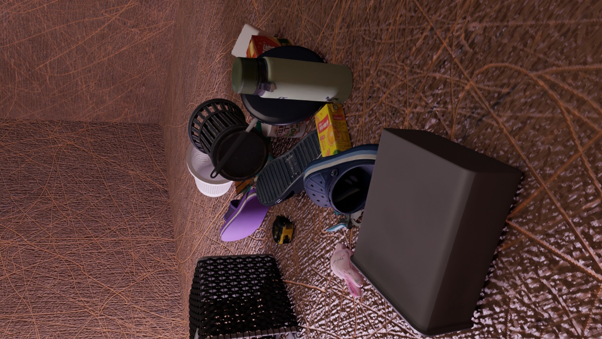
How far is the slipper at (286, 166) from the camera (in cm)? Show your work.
Edge pixels: (257, 197), (320, 151)
True span across the line of sight ≈ 18.3 cm
Apparent span = √((320 − 257)² + (197 − 151)²) = 78 px
Focal length ≈ 430 px
Distance from the camera = focal length × true span ÷ apparent span = 430 × 18.3 ÷ 78 = 100.9 cm
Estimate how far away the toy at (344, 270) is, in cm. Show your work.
Edge pixels: (337, 243), (358, 297)
True span across the line of sight ≈ 11.2 cm
Apparent span = √((358 − 337)² + (297 − 243)²) = 58 px
Distance from the camera = focal length × true span ÷ apparent span = 430 × 11.2 ÷ 58 = 83.0 cm
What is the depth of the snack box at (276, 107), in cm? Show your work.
Edge pixels: (281, 39), (281, 125)
True span across the line of sight ≈ 20.9 cm
Apparent span = 125 − 39 = 86 px
Distance from the camera = focal length × true span ÷ apparent span = 430 × 20.9 ÷ 86 = 104.5 cm
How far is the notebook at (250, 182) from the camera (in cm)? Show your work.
Edge pixels: (261, 123), (236, 195)
True span across the line of sight ≈ 23.7 cm
Apparent span = √((261 − 236)² + (195 − 123)²) = 76 px
Distance from the camera = focal length × true span ÷ apparent span = 430 × 23.7 ÷ 76 = 134.1 cm
